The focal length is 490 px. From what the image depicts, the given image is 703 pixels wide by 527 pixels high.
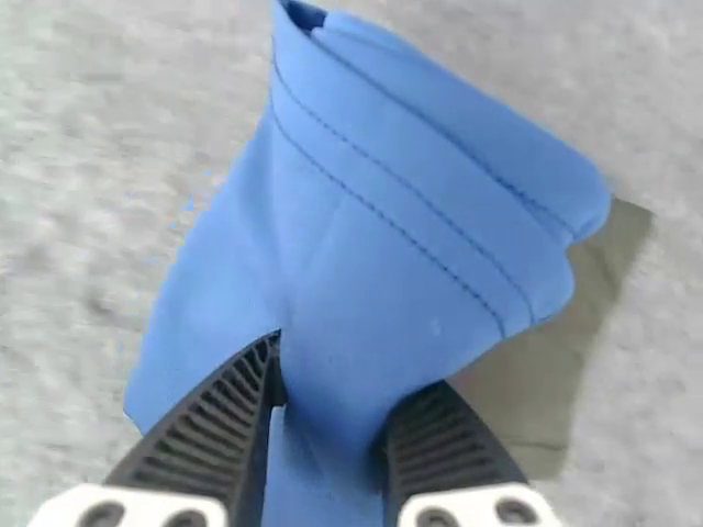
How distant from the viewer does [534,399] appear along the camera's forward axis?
0.859 feet

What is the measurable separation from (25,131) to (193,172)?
0.291 ft

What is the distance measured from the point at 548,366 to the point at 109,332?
23.8 centimetres

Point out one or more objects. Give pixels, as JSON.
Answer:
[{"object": "blue shirt", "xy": [395, 243]}]

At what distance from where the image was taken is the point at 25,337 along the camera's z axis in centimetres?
26.6

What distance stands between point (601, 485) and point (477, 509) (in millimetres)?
298

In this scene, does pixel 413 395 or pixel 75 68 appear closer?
pixel 413 395

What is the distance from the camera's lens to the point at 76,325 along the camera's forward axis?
0.270 metres

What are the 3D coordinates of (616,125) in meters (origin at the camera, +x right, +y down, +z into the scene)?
(0.159, -0.087, 0.312)

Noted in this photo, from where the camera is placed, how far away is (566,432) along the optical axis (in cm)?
27.0

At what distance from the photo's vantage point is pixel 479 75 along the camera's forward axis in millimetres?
298

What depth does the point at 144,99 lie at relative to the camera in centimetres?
27.2

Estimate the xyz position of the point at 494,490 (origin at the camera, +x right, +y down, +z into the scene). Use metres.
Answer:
(0.021, 0.036, 0.078)

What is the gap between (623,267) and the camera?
0.868 ft

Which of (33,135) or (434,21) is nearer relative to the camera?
(33,135)

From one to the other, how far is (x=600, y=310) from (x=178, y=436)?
23.9cm

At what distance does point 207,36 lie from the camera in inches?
10.84
